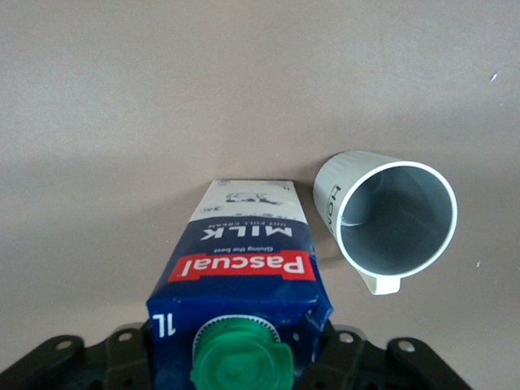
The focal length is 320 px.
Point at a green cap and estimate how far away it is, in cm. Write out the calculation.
Pixel: (239, 355)
Opposite edges: (193, 353), (292, 353)
Span in pixels = 292 − 193 = 99 px
Actual span ≈ 3.3 cm
Depth = focal length × actual span / span in pixels = 320 × 3.3 / 99 = 10.7 cm
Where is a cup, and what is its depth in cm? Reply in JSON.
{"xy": [387, 209], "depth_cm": 29.4}
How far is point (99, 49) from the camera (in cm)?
26.4
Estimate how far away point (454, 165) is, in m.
0.300
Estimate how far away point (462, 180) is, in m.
0.304
